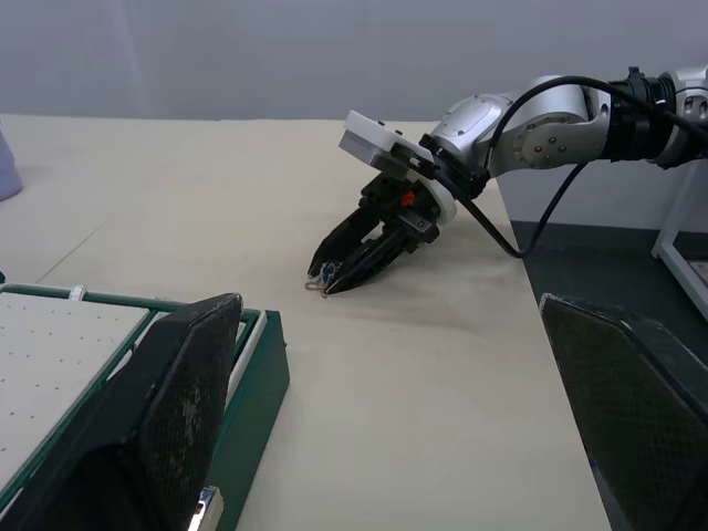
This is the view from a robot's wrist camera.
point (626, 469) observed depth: 0.07 m
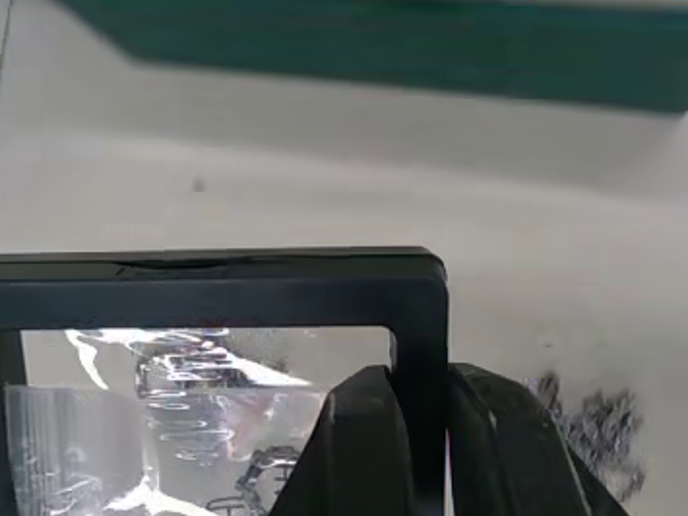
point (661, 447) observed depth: 0.20 m
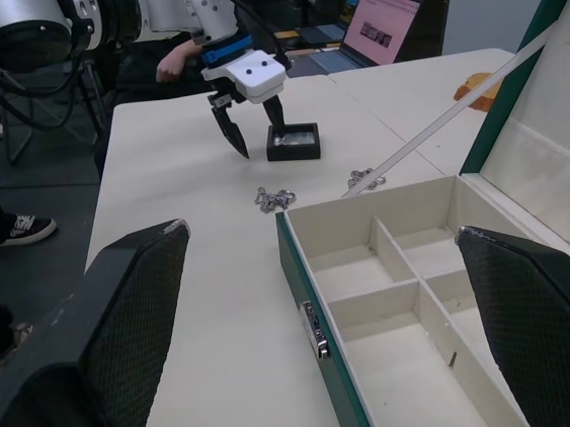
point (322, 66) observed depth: 1.19 m
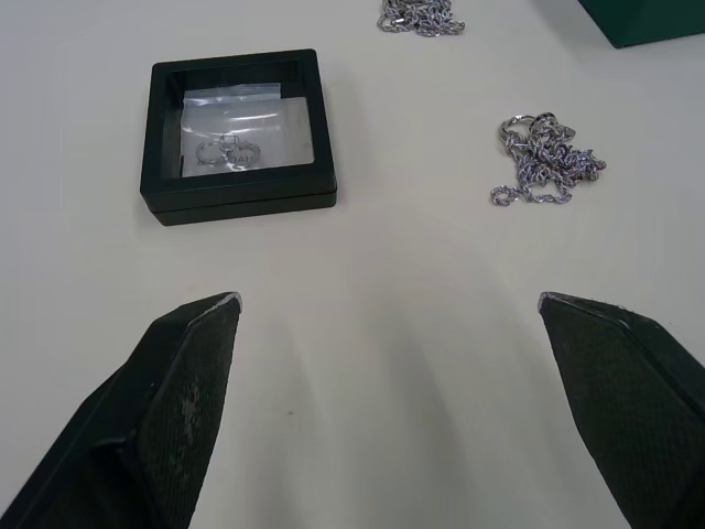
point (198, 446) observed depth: 0.07 m
